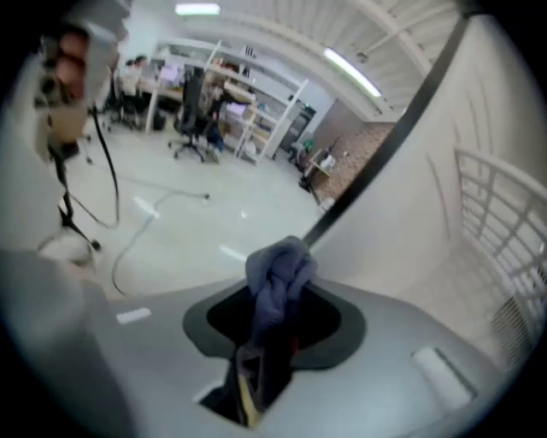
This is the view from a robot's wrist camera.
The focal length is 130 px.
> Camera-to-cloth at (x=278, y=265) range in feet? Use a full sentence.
The distance between the lens and the cloth at (x=278, y=265) is 0.3ft.
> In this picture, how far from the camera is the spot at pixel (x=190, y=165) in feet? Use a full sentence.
In camera coordinates, the spot at pixel (x=190, y=165) has a depth of 5.0ft.
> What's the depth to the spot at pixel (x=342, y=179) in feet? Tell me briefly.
The spot at pixel (x=342, y=179) is at a depth of 8.8ft.
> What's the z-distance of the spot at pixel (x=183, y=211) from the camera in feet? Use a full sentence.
The estimated depth of the spot at pixel (x=183, y=211) from the camera is 3.5ft.
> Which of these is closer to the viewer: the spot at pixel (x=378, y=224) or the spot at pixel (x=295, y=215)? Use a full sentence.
Looking at the spot at pixel (x=378, y=224) and the spot at pixel (x=295, y=215), the camera sits closer to the spot at pixel (x=378, y=224).
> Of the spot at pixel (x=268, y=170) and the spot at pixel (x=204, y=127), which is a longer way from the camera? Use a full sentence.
Of the spot at pixel (x=268, y=170) and the spot at pixel (x=204, y=127), the more remote from the camera is the spot at pixel (x=268, y=170).
